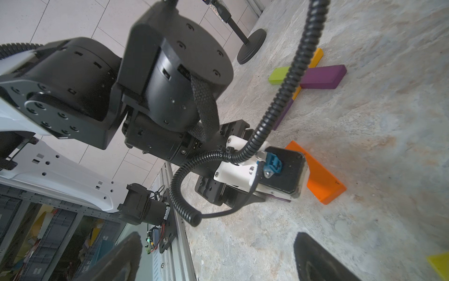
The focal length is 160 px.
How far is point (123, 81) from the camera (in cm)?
12.9
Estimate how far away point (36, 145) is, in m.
0.281
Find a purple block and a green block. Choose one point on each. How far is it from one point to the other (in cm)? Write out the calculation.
Purple block: pixel (323, 77), depth ≈ 24.5 cm
Green block: pixel (278, 75), depth ≈ 33.9 cm
Gap across the image ≈ 5.5 cm
Depth gap = 33.9 − 24.5 = 9.4 cm
Total distance = √(gap across the image² + depth gap²) = √(5.5² + 9.4²) = 10.9 cm
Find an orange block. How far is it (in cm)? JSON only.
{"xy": [325, 185], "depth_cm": 18.0}
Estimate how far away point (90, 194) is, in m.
0.342
